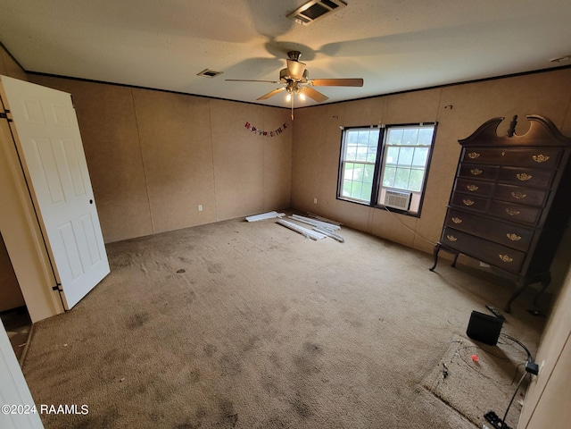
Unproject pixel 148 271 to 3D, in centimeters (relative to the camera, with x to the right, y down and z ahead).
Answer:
(-181, 75, 306)

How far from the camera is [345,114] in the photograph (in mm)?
4520

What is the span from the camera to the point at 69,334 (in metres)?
2.06

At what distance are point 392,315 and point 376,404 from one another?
3.23ft

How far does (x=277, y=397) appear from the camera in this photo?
1572mm

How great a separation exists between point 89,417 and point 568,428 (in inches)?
91.2

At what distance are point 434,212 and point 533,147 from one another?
1.52 m

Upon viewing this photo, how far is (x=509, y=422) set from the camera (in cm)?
146

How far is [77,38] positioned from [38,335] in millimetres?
2609

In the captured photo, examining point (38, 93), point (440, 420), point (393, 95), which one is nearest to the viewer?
point (440, 420)

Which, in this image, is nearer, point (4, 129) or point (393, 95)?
point (4, 129)

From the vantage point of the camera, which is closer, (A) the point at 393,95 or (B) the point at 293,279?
(B) the point at 293,279

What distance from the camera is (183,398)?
1.55 meters

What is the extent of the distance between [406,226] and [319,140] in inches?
100

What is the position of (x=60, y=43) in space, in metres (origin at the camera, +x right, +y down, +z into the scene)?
(-2.06, -1.56, 2.12)

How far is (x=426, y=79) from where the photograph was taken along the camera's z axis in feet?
10.0

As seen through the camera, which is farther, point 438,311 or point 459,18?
point 438,311

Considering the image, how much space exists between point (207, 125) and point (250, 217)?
6.80 ft

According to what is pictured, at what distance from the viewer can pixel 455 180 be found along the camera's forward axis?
9.36ft

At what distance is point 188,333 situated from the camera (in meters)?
2.08

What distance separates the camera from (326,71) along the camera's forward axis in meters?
2.85

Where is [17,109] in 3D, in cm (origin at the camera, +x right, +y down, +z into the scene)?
(-220, -86, 191)

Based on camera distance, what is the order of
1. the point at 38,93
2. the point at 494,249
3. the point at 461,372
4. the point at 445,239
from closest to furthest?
the point at 461,372
the point at 38,93
the point at 494,249
the point at 445,239
